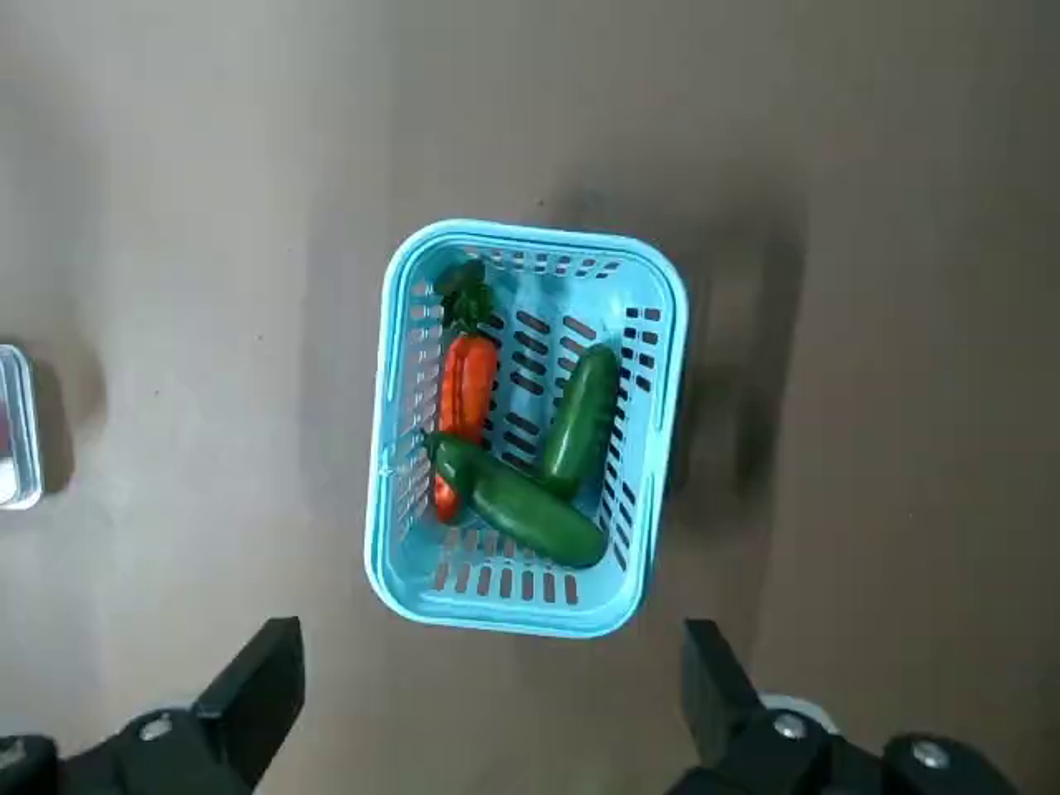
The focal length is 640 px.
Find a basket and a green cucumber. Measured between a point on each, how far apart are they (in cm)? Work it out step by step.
Basket: pixel (572, 290), depth ≈ 56.2 cm
Green cucumber: pixel (575, 443), depth ≈ 53.8 cm
Gap in the image plane ≈ 13.2 cm
Depth gap = 56.2 − 53.8 = 2.4 cm
Distance = √(gap in the image plane² + depth gap²) = √(13.2² + 2.4²) = 13.4 cm
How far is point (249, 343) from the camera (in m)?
0.571
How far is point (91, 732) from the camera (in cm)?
62.8
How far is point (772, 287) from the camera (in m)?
0.563
